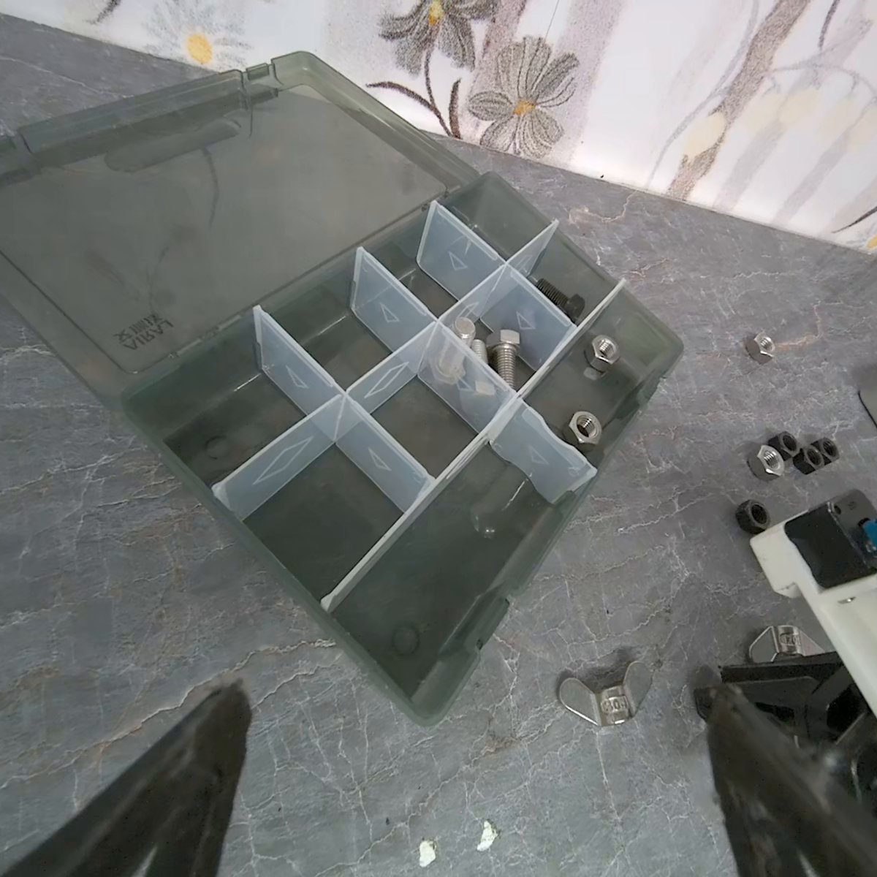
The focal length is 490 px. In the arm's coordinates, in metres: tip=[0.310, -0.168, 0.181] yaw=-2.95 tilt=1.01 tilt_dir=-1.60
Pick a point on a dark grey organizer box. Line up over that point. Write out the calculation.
Dark grey organizer box: at (240, 245)
Spot straight below the gripper: (353, 721)
Gap right in the picture ≈ -0.106 m
Gap up in the picture ≈ 0.262 m
Picture right, in the arm's axes = (cos(yaw), sin(yaw)) = (cos(-2.95), sin(-2.95)) = (-0.982, -0.190)
Picture up, in the arm's axes = (-sin(yaw), cos(yaw)) = (0.190, -0.982)
Move = gap right × picture right + gap up × picture up = -0.106 × (-0.982, -0.190) + 0.262 × (0.190, -0.982) = (0.154, -0.237) m
New position = tip + move = (0.310, -0.168) + (0.154, -0.237) = (0.464, -0.405) m
Length of the move = √(0.154² + (-0.237)²) = 0.283 m
Lined up before moving (within 0.02 m)? 0.283 ≥ 0.02, so no
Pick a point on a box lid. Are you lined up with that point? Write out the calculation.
Box lid: at (152, 208)
Spot straight below the gripper: (353, 721)
Gap right in the picture ≈ -0.162 m
Gap up in the picture ≈ 0.274 m
Picture right, in the arm's axes = (cos(yaw), sin(yaw)) = (cos(-2.95), sin(-2.95)) = (-0.982, -0.190)
Picture up, in the arm's axes = (-sin(yaw), cos(yaw)) = (0.190, -0.982)
Move = gap right × picture right + gap up × picture up = -0.162 × (-0.982, -0.190) + 0.274 × (0.190, -0.982) = (0.211, -0.238) m
New position = tip + move = (0.310, -0.168) + (0.211, -0.238) = (0.521, -0.406) m
Length of the move = √(0.211² + (-0.238)²) = 0.318 m
Lined up (within 0.02 m)? 0.318 ≥ 0.02, so no
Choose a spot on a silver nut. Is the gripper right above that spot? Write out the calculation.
Silver nut: at (766, 464)
Spot straight below the gripper: (353, 721)
Gap right in the picture ≈ 0.302 m
Gap up in the picture ≈ 0.166 m
Picture right, in the arm's axes = (cos(yaw), sin(yaw)) = (cos(-2.95), sin(-2.95)) = (-0.982, -0.190)
Picture up, in the arm's axes = (-sin(yaw), cos(yaw)) = (0.190, -0.982)
Move = gap right × picture right + gap up × picture up = 0.302 × (-0.982, -0.190) + 0.166 × (0.190, -0.982) = (-0.265, -0.220) m
New position = tip + move = (0.310, -0.168) + (-0.265, -0.220) = (0.045, -0.388) m
Length of the move = √((-0.265)² + (-0.220)²) = 0.344 m
Lined up (within 0.02 m)? 0.344 ≥ 0.02, so no
